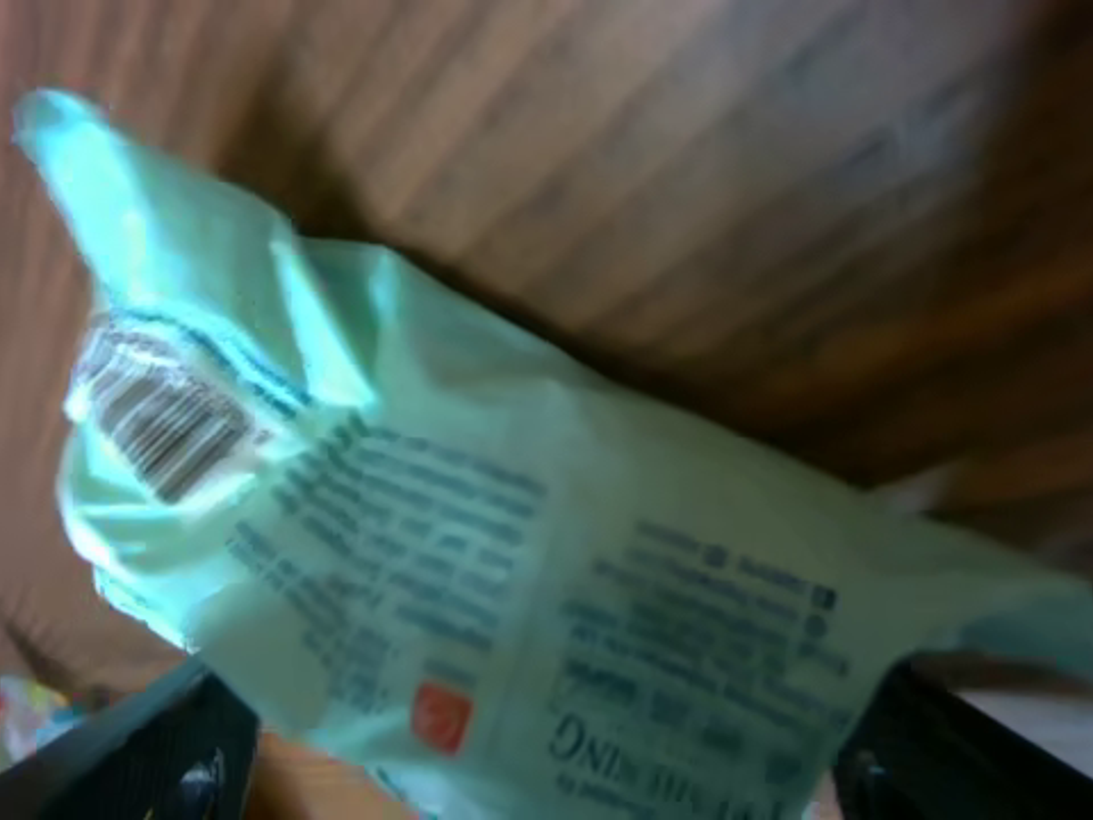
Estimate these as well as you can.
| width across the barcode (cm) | 1.2 |
